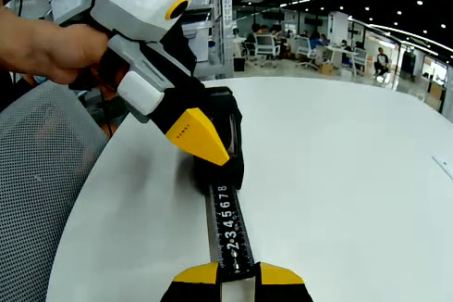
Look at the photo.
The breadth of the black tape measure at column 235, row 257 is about 2.2cm.
